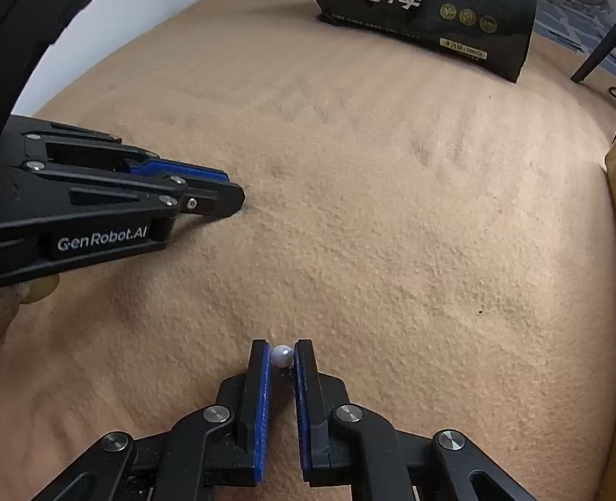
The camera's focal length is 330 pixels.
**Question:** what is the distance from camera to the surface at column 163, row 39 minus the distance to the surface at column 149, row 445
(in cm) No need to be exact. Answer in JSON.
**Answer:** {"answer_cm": 26}

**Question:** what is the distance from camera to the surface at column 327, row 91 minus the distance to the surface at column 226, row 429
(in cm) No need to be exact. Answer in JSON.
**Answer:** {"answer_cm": 15}

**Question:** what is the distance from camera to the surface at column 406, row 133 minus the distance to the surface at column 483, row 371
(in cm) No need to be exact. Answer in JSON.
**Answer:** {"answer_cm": 8}

